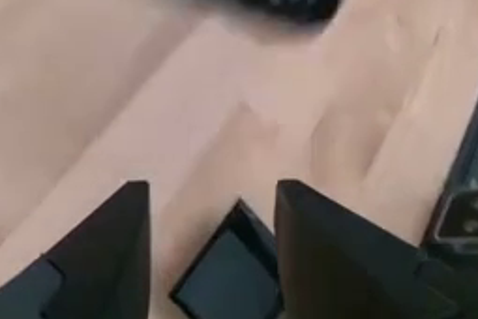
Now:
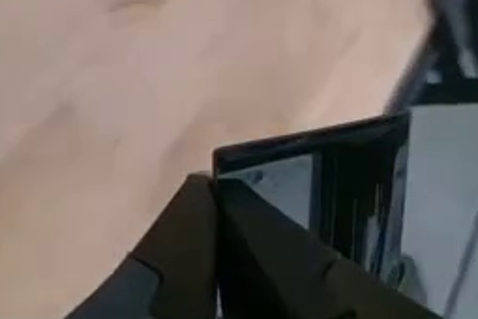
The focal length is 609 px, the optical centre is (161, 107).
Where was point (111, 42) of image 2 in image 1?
[261, 61]
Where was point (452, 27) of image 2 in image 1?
out of view
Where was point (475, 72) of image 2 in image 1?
out of view
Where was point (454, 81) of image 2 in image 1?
out of view
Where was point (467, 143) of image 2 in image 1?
out of view
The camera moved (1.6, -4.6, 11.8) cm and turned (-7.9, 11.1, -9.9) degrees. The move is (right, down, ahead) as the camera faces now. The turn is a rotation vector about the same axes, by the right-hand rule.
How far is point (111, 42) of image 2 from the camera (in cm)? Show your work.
In image 1: (261, 61)
Lens distortion: small
With the camera's turn undone = (261, 61) rotated by (7.9, -11.1, 9.9) degrees = (157, -16)
Shift in y = -16 − 42 = -58 px
Pixels from centre = -16 − 107 = -123 px
Depth = (focal length × move down − pixels from centre × move ahead) ÷ shift = (609 × (-4.6) − (-123) × 11.8) ÷ (-58) = (-2801.4 − (-1451.4)) ÷ (-58) = -1350 ÷ (-58) = 23.3 cm
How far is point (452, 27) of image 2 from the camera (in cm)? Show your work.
In image 1: out of view, so can't triangulate
Depth ≈ 43.3 cm
